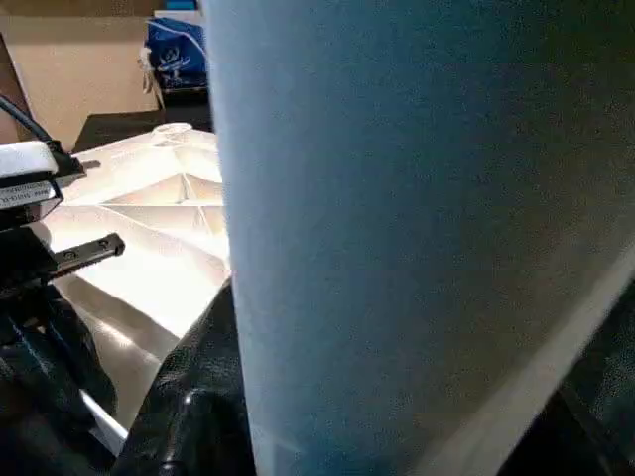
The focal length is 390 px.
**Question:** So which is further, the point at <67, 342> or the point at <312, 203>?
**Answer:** Of the point at <67, 342> and the point at <312, 203>, the more distant from the viewpoint is the point at <67, 342>.

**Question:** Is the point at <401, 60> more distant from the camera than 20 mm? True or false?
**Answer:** true

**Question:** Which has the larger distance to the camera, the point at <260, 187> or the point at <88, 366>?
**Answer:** Looking at the point at <260, 187> and the point at <88, 366>, the one further back is the point at <88, 366>.

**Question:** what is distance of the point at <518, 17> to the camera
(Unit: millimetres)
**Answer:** Relative to the camera, the point at <518, 17> sits at a depth of 35 mm.

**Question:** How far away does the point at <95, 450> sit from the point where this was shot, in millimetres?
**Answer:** Relative to the camera, the point at <95, 450> sits at a depth of 210 mm.

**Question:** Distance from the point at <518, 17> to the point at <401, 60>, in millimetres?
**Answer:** The distance of the point at <401, 60> from the point at <518, 17> is about 11 mm.

